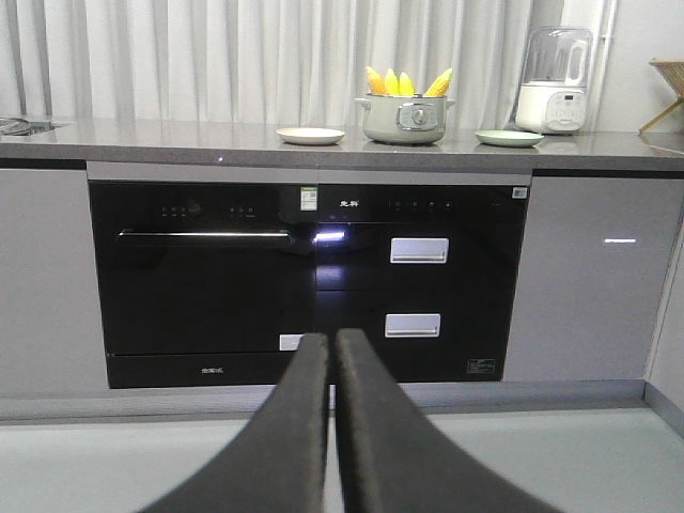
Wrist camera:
**Question:** In the camera image, is the black oven at (217, 273) up or down from the pot at (398, 120)?
**Answer:** down

**Question:** Someone wants to drag the black oven at (217, 273) to the corn at (440, 84). Do they drag it right or left in the picture?
**Answer:** right

**Question:** From the camera's view, compared with the black oven at (217, 273), is the pot at (398, 120) right or left?
**Answer:** right

**Question:** Which direction in the image, down or up, should the cream plate at (297, 136) be moved toward the black oven at (217, 273)?
**Answer:** down

